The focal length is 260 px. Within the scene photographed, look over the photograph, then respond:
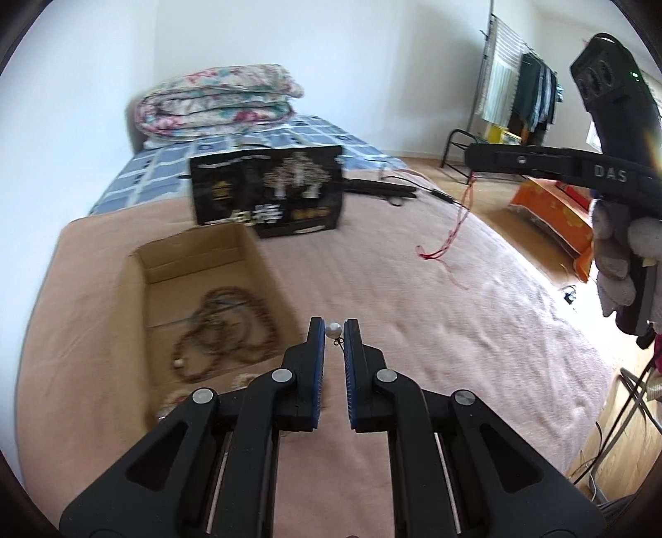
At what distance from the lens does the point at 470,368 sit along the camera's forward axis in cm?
25.4

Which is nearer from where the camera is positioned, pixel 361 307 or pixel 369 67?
pixel 361 307

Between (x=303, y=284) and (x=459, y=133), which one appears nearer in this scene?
(x=303, y=284)

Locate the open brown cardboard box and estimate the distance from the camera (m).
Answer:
[199,265], 0.318 m

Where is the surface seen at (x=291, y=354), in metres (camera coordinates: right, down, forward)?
(-0.016, 0.037, 0.095)

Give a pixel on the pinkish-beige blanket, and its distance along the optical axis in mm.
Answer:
(455, 331), 295 mm

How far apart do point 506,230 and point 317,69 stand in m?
1.524

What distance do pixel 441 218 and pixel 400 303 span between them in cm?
28.8

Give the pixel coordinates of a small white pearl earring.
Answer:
[333,330]

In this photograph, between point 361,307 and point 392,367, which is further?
point 361,307

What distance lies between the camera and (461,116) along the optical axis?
6.154ft

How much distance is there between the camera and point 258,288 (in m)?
0.304

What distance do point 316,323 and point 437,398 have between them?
64mm

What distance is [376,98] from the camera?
61.48 inches

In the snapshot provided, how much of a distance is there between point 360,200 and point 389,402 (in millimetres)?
502

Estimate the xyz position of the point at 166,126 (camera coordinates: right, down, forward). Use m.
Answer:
(-0.679, -0.554, 0.781)

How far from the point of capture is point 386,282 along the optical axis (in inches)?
13.90

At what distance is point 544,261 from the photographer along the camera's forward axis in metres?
1.055

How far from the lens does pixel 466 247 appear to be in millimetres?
444

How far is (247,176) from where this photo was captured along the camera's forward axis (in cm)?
33.4
